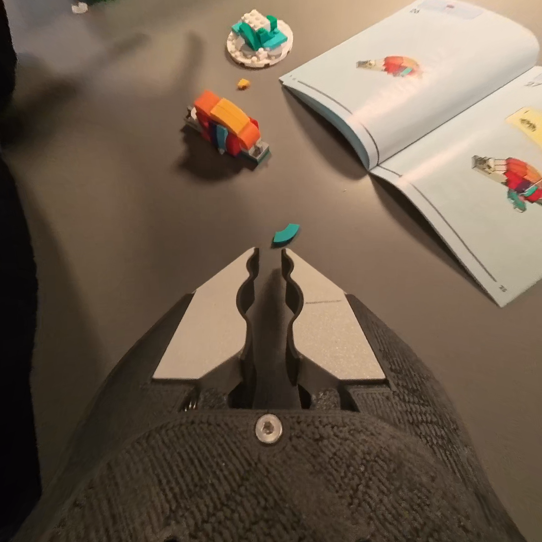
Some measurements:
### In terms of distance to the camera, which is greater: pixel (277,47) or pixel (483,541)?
pixel (277,47)

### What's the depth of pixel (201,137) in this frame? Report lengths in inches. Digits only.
7.8

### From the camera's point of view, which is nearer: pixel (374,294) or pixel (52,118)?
pixel (374,294)

